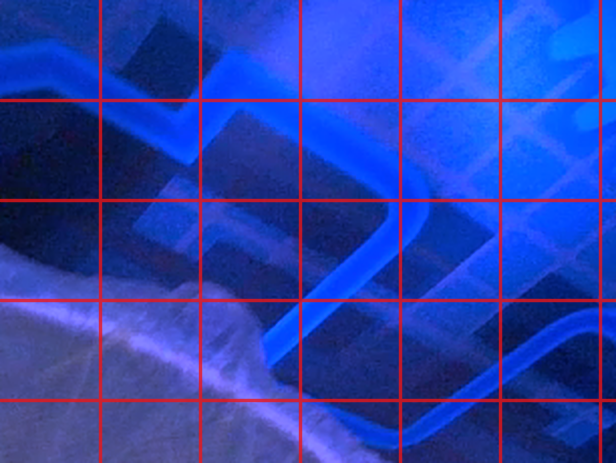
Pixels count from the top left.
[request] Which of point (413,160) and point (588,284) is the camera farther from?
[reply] point (588,284)
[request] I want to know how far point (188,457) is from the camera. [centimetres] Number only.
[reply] 18.8
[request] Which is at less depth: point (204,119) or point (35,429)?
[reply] point (35,429)
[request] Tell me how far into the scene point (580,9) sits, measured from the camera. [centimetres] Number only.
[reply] 28.5
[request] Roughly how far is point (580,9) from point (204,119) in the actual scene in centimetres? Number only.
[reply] 14.0
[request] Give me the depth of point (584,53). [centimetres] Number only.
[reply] 29.8
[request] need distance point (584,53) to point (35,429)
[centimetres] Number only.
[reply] 23.3
